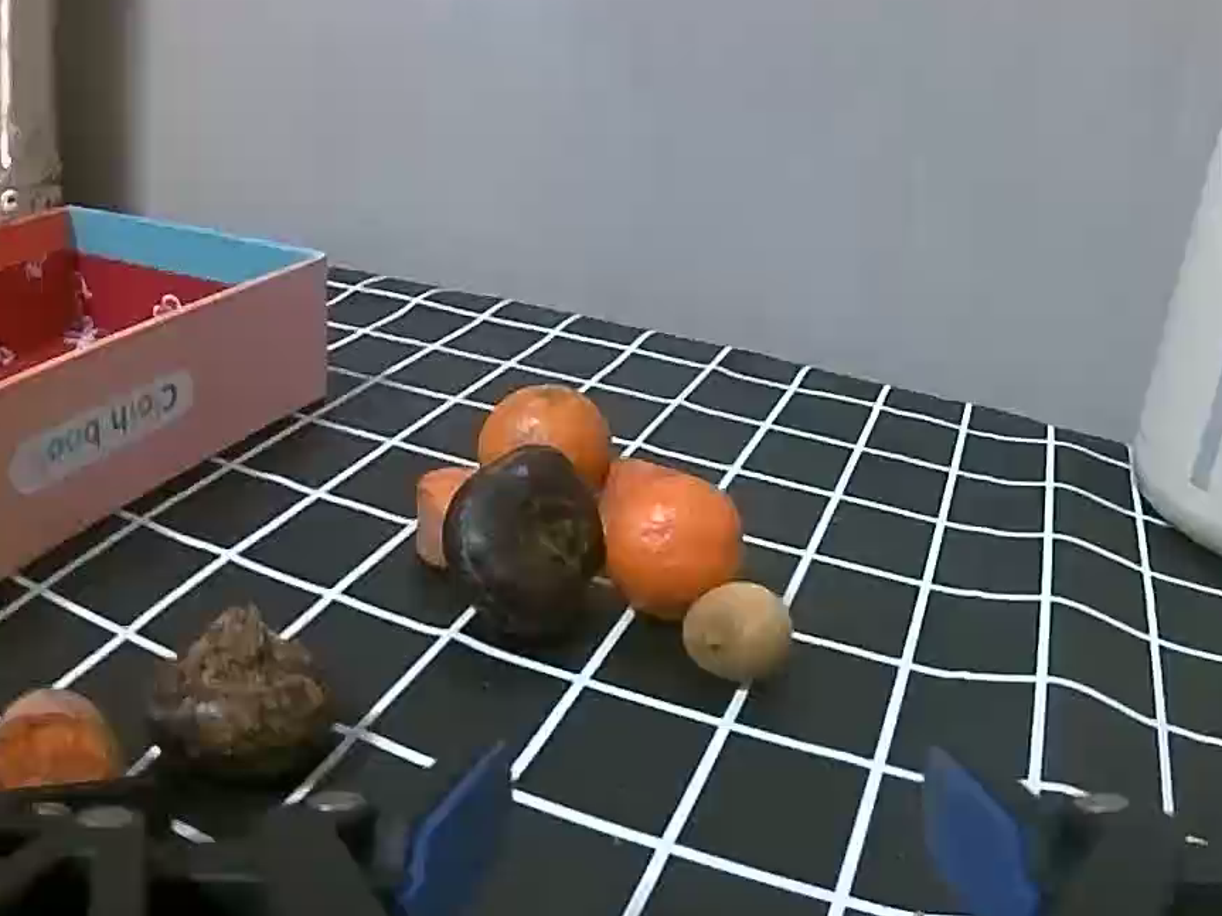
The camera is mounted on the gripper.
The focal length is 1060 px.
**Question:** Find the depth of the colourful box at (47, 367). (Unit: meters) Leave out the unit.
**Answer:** 0.25

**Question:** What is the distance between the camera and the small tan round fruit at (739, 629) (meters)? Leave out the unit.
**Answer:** 0.26

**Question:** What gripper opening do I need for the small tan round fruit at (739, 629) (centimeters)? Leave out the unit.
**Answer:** 3

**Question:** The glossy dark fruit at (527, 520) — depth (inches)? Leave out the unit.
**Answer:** 11

